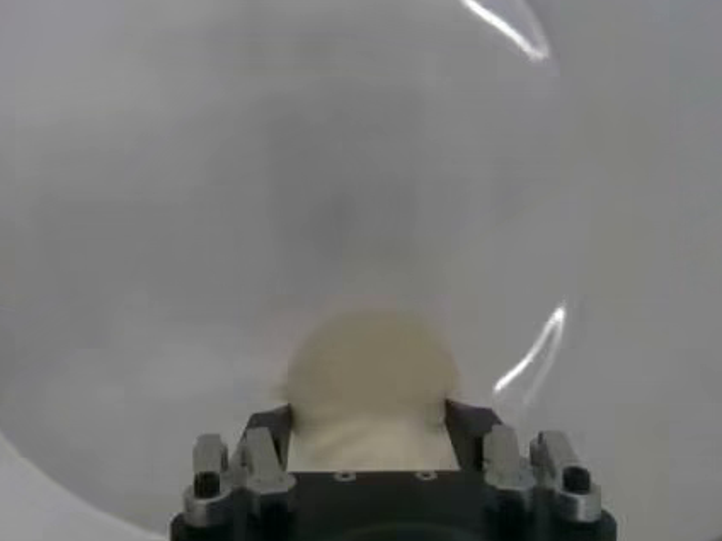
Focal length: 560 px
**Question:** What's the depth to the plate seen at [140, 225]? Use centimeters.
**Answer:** 25.2 centimeters

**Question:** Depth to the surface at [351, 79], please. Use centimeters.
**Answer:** 28.3 centimeters

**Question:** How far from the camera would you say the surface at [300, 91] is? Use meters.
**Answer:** 0.275 meters

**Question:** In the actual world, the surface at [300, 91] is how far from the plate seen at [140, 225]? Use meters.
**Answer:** 0.100 meters

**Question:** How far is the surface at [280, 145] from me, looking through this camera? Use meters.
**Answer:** 0.273 meters

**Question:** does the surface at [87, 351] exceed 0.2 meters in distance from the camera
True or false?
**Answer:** True

